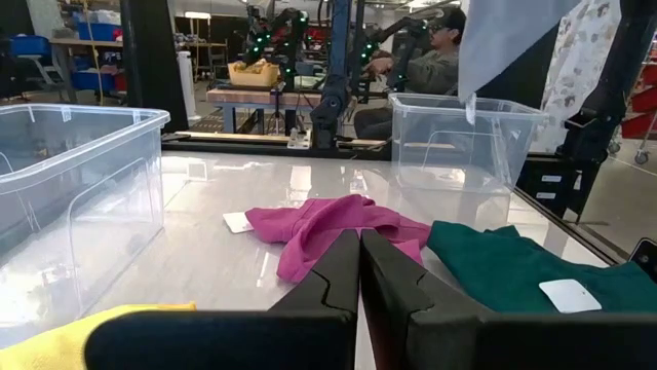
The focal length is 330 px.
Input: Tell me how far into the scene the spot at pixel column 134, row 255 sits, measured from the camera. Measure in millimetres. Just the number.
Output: 378
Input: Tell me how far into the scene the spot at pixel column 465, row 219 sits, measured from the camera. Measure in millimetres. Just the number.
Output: 514
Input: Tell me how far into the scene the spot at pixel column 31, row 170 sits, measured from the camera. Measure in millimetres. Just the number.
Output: 214
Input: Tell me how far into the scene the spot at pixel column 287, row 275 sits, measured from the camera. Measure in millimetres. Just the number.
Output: 345
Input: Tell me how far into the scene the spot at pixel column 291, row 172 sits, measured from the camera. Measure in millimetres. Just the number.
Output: 660
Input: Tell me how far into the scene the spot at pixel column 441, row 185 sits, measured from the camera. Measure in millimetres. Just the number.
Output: 613
